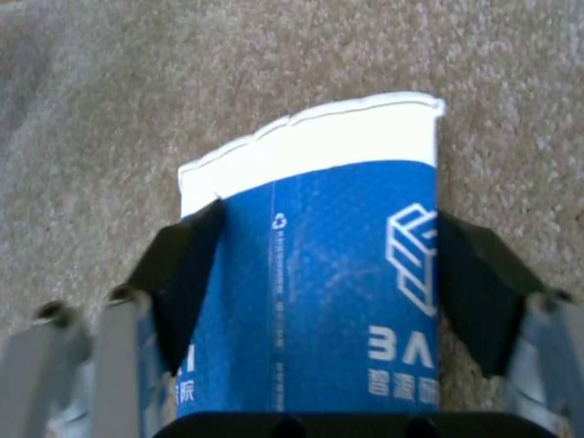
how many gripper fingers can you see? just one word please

two

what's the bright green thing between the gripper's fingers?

it's not green, the thing between the fingers is blue and white and looks like a paper cup.

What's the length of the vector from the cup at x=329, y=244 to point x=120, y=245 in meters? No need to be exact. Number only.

0.13

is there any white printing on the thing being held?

yes, it has a white logo and some white lettering on it.

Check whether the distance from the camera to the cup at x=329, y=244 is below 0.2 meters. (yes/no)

yes

